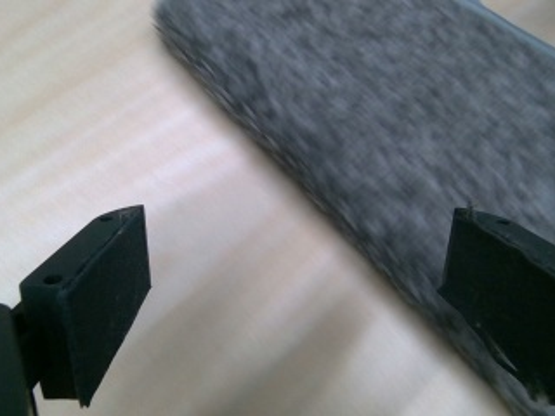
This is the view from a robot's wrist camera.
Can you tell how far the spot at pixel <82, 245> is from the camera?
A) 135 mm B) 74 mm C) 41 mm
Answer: B)
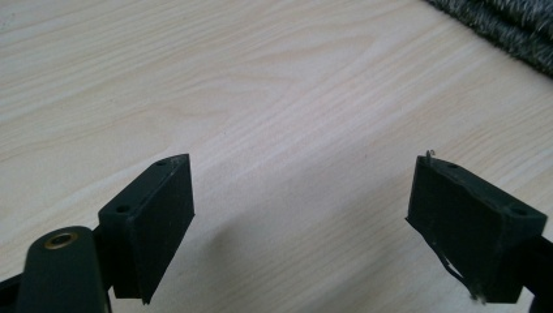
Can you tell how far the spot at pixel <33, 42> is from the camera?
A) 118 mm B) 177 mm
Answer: B)
